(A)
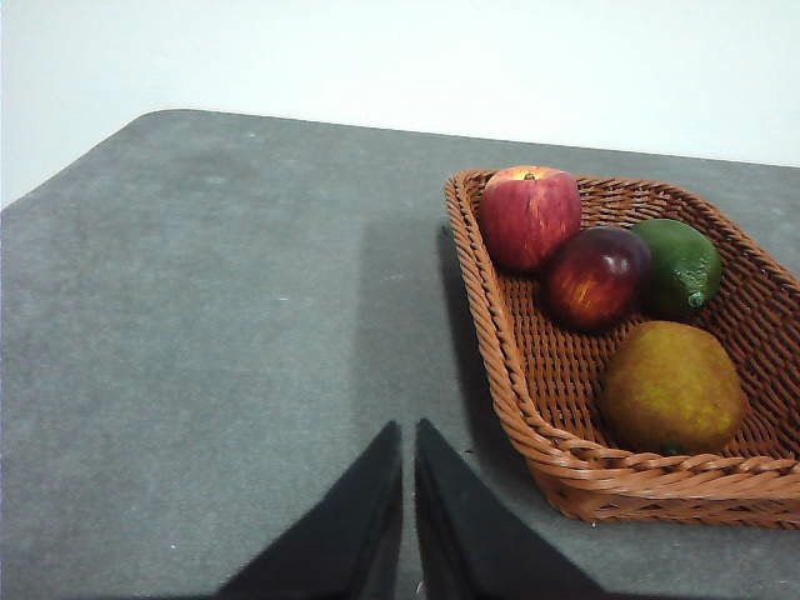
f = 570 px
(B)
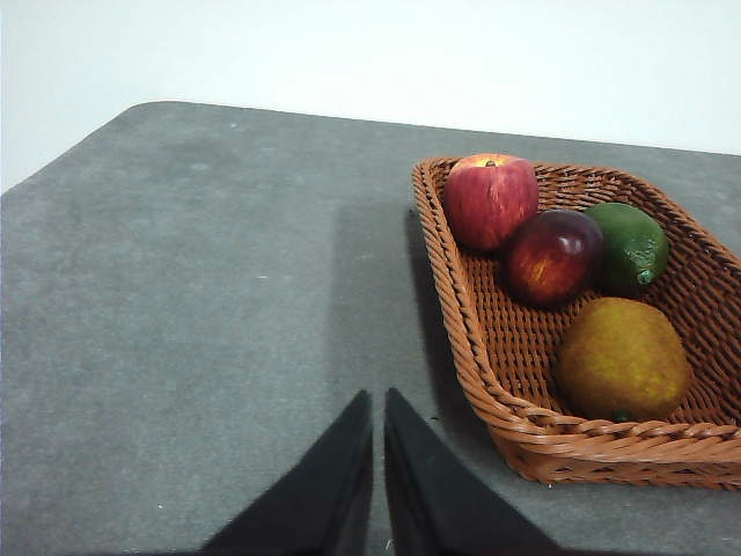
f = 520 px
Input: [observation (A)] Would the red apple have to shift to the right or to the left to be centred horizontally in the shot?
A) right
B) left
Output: B) left
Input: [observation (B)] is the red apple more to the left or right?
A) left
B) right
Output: B) right
